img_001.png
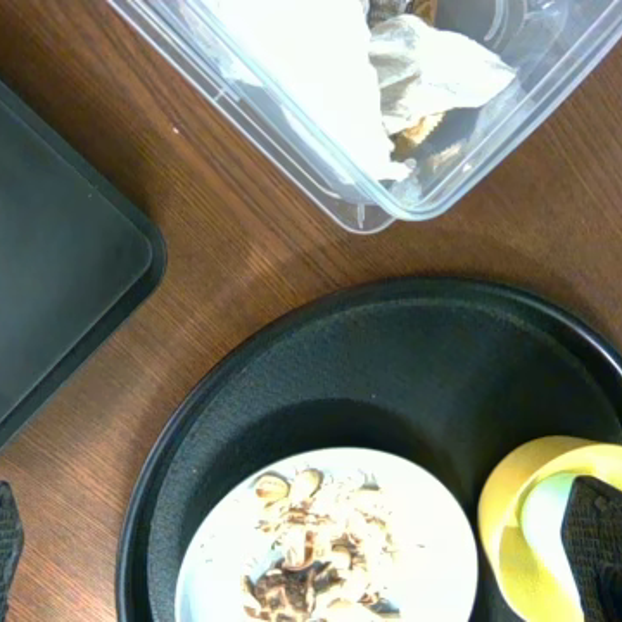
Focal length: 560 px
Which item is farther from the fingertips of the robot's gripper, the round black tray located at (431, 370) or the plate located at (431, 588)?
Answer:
the plate
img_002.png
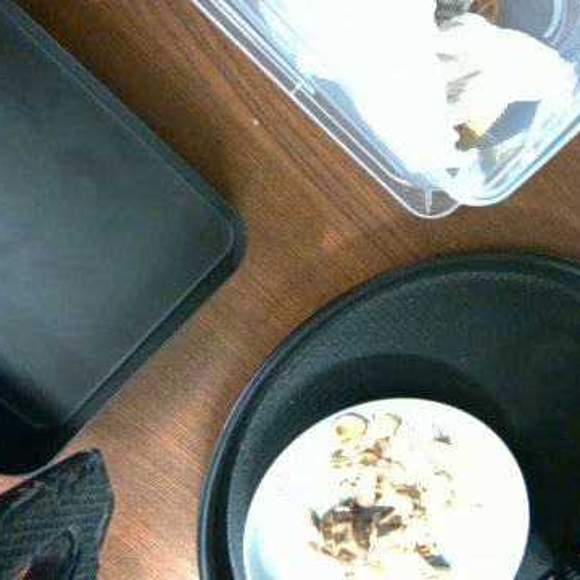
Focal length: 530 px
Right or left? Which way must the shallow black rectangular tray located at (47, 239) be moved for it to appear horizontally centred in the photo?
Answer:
right
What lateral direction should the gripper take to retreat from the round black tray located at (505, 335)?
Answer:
left
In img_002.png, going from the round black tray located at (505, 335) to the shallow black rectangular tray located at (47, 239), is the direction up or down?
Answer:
up
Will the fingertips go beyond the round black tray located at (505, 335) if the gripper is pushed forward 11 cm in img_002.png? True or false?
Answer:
false
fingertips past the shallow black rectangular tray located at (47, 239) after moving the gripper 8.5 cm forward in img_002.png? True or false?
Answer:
false
